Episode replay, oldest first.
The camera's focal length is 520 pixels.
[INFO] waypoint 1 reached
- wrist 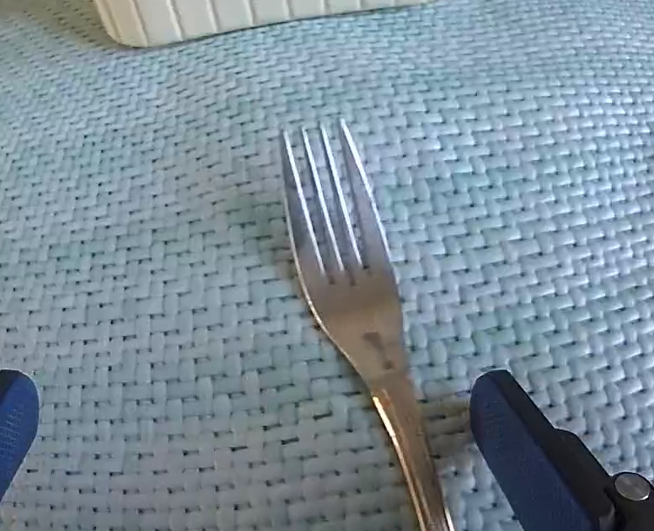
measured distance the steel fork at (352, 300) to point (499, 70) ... 11 centimeters
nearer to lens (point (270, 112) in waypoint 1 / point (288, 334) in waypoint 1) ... point (288, 334) in waypoint 1
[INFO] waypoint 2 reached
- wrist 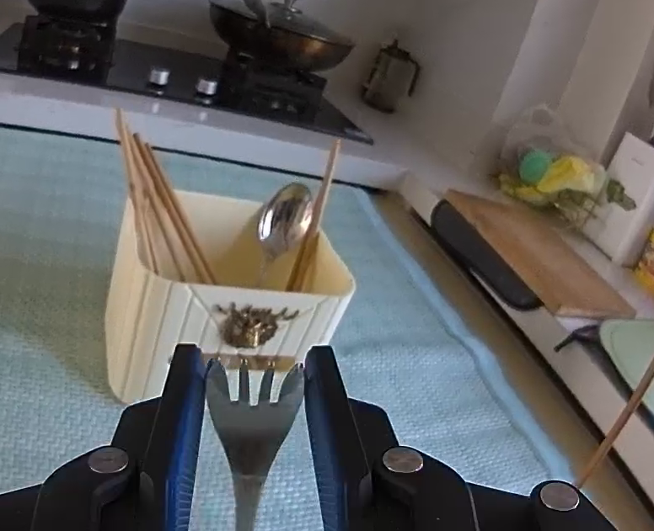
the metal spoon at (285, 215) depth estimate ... 44 centimeters
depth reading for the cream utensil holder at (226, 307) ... 33 centimeters
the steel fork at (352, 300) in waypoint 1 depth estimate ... 13 centimeters
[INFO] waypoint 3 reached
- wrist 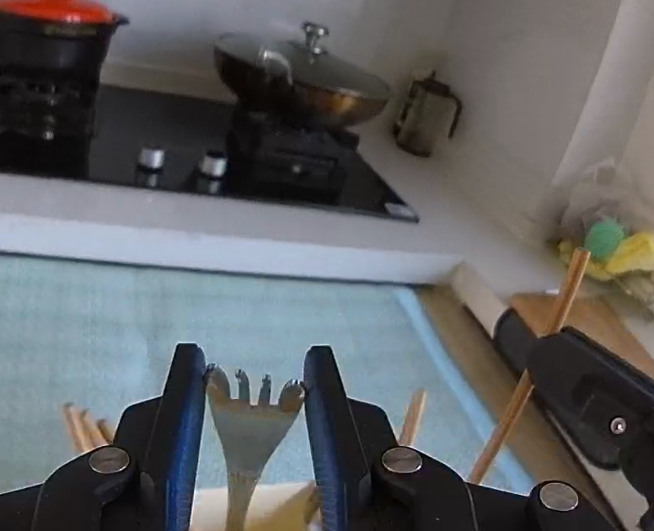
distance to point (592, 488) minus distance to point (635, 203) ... -32 centimeters
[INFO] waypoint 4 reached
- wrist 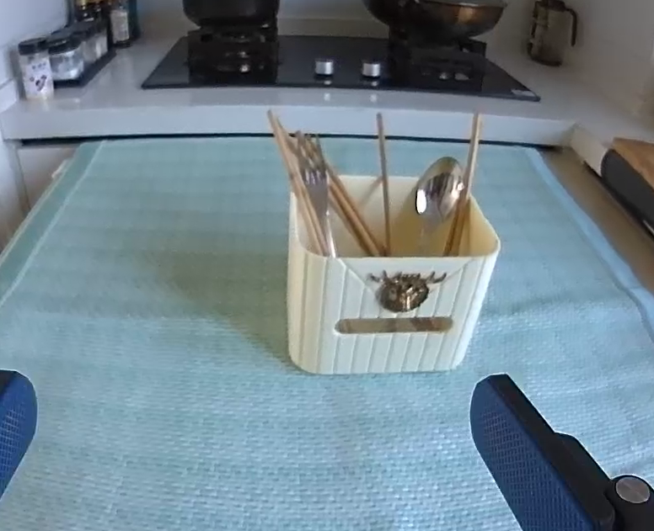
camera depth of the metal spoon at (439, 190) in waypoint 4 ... 47 centimeters
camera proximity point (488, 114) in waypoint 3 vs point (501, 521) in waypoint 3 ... point (501, 521) in waypoint 3
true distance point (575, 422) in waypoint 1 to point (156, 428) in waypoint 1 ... 10 centimeters
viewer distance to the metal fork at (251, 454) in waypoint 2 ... 11 centimeters
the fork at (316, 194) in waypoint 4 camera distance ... 45 centimeters
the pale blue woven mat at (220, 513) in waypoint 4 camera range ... 33 centimeters
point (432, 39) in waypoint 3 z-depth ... 117 centimeters
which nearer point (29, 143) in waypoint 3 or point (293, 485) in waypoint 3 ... point (293, 485) in waypoint 3
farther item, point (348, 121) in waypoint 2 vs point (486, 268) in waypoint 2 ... point (348, 121) in waypoint 2
